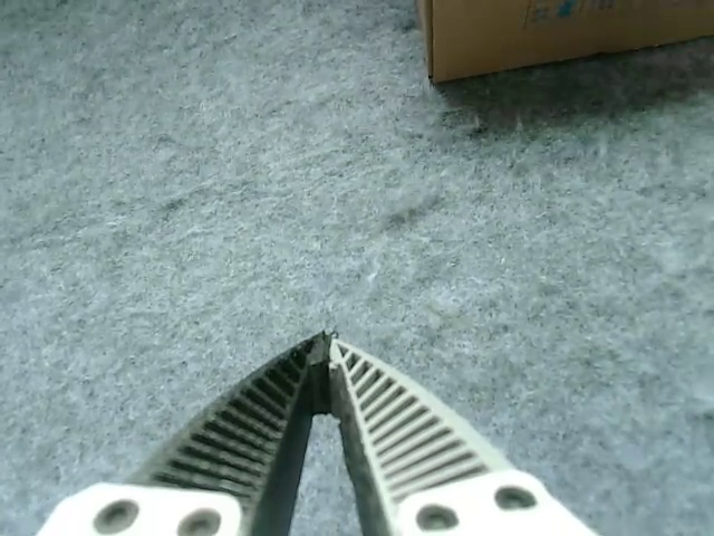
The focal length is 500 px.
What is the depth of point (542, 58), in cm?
19.5
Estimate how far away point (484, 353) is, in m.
0.164
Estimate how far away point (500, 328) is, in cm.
16.6
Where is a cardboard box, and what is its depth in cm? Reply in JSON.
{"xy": [472, 36], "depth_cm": 18.1}
